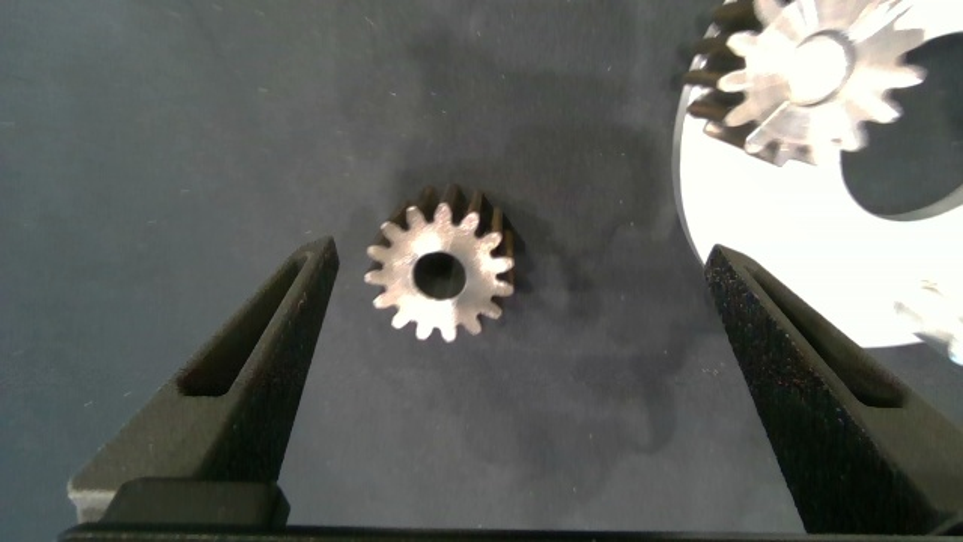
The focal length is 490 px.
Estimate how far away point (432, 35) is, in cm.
14.1
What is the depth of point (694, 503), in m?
0.203
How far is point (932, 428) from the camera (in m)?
0.073
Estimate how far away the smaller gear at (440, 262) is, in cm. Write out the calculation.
True span ≈ 3.9 cm
Endpoints: (373, 259), (512, 267)
Span in pixels = √((512 - 373)² + (267 - 259)²) = 139 px
Distance from the camera = focal length × true span / span in pixels = 490 × 3.9 / 139 = 13.7 cm
